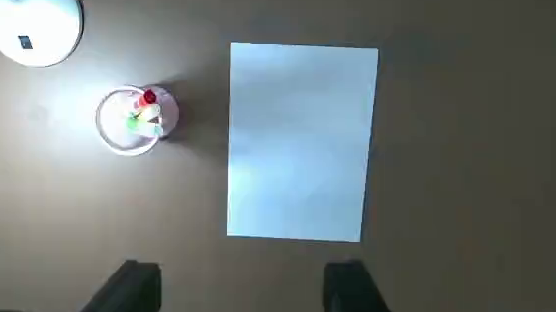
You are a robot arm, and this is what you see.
Query: Looking at this picture, how long is the paper sheet? Report lengths in millimeters. Tell me briefly.
Result: I'd put the paper sheet at 299 mm.
Query: What's the camera depth reading for the pen cup? Report lengths in millimeters. Tell me briefly.
Result: The pen cup sits about 527 mm away.
Query: Quick check: the paper sheet wider than 350 mm? Answer yes or no.
Result: no
Query: Tell me how far into the scene the paper sheet sits, measured from the camera. Report lengths in millimeters. Tell me briefly.
Result: It's about 576 mm away.
